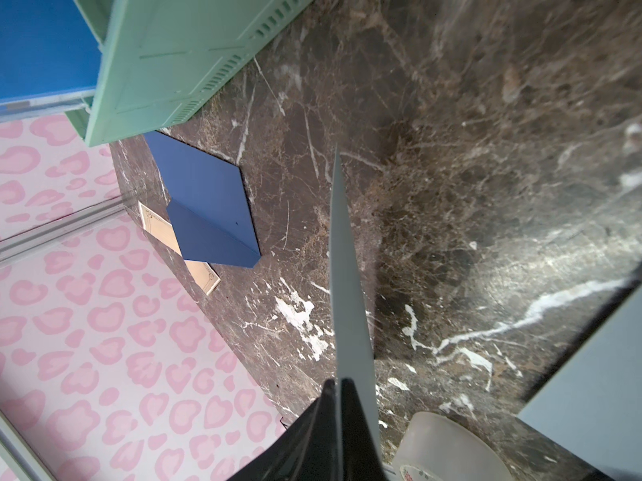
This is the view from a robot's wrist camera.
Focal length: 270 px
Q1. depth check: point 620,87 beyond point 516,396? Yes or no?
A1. No.

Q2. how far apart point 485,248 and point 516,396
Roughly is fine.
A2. 11 centimetres.

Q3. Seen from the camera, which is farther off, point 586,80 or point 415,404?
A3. Point 415,404.

